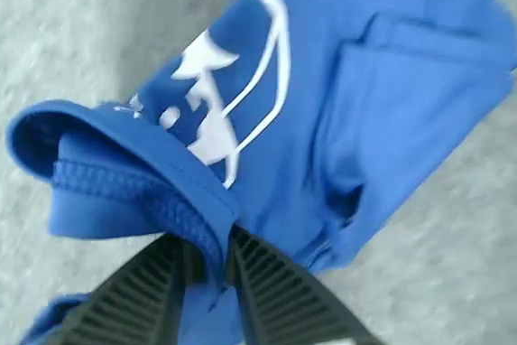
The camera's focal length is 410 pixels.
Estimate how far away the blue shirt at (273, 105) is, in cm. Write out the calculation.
Real size: about 14.8 cm
Opposite edges: (222, 16), (358, 251)
Apparent size = sqrt((358 - 222)^2 + (251 - 16)^2) = 272 px
Depth = focal length * real size / apparent size = 410 * 14.8 / 272 = 22.3 cm
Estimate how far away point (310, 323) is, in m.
0.086
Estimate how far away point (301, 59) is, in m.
0.218
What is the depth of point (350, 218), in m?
0.222
